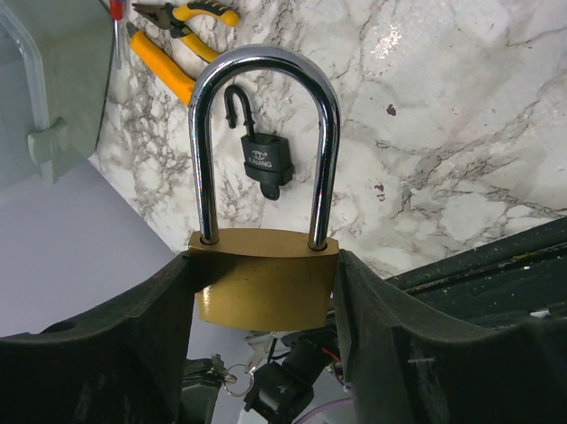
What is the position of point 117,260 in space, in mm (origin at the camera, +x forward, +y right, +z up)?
(807, -381, -113)

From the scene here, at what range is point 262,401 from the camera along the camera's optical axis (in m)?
0.528

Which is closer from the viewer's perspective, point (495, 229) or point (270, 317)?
point (270, 317)

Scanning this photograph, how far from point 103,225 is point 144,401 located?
827 mm

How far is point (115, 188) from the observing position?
80.8 cm

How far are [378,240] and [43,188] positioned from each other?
0.776 metres

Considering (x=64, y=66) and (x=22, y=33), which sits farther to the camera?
(x=64, y=66)

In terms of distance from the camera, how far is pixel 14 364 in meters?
0.049

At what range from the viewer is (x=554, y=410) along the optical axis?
0.122 ft

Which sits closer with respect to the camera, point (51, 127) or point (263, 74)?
point (263, 74)

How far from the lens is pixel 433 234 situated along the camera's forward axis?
328mm

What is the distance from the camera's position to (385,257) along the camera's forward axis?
0.386 m

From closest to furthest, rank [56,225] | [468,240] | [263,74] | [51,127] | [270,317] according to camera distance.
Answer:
[270,317], [468,240], [263,74], [51,127], [56,225]

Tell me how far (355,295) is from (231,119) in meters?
0.326

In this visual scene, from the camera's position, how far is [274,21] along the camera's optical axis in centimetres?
30.0

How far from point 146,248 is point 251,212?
451 millimetres

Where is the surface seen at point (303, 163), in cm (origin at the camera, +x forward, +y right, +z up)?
(38.0, 2.2, 5.3)

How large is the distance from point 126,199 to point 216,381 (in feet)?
2.269

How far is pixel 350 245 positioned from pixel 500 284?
155 millimetres

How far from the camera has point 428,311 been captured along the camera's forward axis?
84 mm

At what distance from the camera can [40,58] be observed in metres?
0.374

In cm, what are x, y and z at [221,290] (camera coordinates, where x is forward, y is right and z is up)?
(14.1, -2.5, -3.2)

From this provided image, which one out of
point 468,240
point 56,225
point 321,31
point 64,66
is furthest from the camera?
point 56,225
